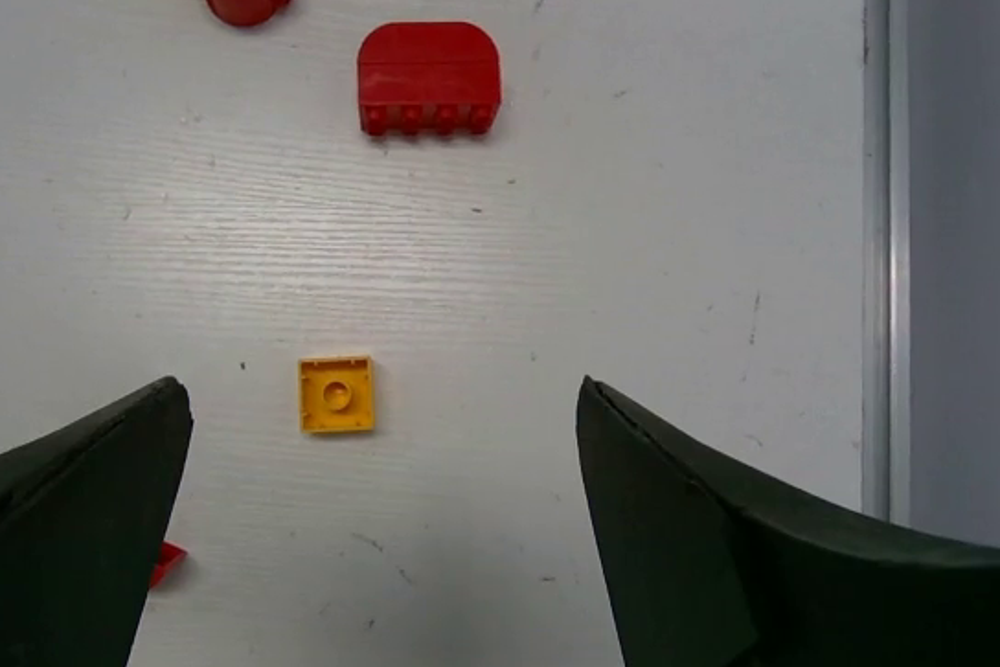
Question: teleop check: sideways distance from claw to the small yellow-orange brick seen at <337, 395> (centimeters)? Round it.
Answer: Left: 3 cm

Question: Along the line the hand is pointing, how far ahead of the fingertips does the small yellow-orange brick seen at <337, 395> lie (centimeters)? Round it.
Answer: Around 9 cm

